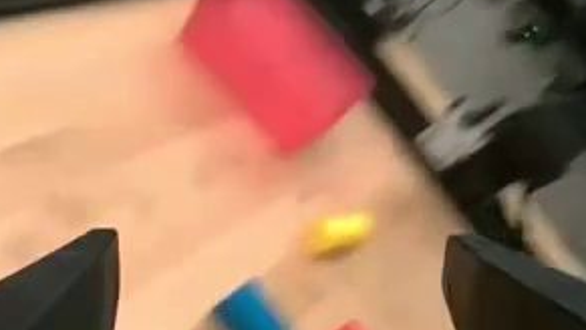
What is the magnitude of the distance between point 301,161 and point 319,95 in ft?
0.29

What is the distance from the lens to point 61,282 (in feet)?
0.27

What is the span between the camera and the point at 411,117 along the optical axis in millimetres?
847

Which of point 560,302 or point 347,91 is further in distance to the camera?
point 347,91

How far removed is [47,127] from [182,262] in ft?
0.49

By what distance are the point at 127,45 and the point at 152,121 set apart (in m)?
0.09

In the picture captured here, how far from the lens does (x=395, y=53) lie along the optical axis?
92.6cm

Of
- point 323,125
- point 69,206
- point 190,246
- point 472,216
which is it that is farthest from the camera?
point 472,216

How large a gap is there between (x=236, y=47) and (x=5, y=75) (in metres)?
0.22

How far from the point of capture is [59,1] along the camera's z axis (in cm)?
56.3

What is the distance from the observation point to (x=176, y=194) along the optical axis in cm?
54.6

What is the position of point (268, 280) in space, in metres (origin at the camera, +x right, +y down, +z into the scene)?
(-0.022, 0.099, 0.561)

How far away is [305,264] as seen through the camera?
60.1cm

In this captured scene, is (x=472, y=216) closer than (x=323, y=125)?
No

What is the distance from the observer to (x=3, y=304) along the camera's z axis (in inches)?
2.93

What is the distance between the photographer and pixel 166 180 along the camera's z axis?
21.47 inches

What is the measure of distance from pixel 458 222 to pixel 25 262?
53.4 cm

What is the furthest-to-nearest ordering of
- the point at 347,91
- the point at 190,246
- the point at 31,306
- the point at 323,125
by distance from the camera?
the point at 347,91, the point at 323,125, the point at 190,246, the point at 31,306

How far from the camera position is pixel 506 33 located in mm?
4072

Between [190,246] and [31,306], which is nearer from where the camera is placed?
[31,306]

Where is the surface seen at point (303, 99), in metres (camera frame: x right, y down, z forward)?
(0.007, -0.062, 0.624)

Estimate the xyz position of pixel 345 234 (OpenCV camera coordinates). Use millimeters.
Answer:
(46, 65, 620)

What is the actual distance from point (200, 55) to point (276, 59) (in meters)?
0.10
